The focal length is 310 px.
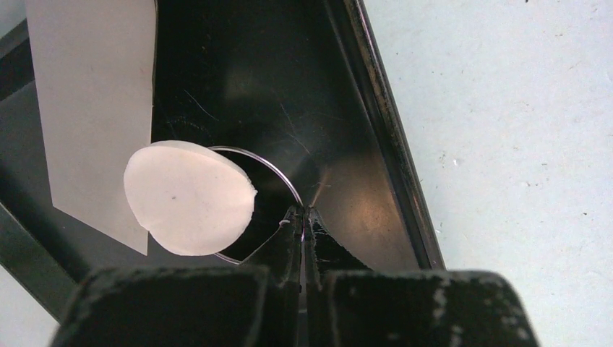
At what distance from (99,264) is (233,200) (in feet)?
0.699

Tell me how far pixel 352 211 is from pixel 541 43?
0.113 meters

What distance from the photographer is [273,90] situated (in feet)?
0.509

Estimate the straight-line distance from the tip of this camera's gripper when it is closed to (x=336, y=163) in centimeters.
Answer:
3.4

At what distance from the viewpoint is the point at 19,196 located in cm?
25.2

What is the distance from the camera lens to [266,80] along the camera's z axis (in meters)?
0.154

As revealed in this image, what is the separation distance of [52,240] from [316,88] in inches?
10.93

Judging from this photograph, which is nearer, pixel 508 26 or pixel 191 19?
pixel 508 26

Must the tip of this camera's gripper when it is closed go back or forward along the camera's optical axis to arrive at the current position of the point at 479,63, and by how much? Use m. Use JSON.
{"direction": "back", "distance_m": 0.021}

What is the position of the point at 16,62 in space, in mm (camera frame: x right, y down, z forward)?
(-160, -61, 169)

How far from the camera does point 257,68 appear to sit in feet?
0.498

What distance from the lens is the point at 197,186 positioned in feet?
0.443

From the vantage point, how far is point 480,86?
0.434 ft

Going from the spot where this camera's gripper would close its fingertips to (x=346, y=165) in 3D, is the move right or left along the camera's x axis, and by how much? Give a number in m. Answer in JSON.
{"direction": "right", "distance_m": 0.022}

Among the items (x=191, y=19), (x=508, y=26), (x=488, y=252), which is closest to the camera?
(x=508, y=26)

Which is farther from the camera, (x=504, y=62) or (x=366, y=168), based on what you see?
(x=366, y=168)

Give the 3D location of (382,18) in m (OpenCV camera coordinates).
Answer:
(0.031, -0.065, 0.130)

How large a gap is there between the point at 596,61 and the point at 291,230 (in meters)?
0.133

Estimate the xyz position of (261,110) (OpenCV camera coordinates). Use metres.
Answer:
(-0.025, -0.033, 0.162)

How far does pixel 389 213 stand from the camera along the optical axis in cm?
17.1

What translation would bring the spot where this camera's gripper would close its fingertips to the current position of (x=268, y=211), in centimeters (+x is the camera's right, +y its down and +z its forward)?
(-2.2, 0.3, 3.2)

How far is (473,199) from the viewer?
15.7 centimetres

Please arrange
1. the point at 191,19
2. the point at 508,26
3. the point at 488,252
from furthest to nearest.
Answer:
the point at 488,252 → the point at 191,19 → the point at 508,26

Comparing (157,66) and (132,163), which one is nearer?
(132,163)

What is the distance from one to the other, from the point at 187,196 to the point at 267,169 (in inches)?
1.86

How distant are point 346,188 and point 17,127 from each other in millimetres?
231

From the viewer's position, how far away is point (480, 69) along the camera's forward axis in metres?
0.129
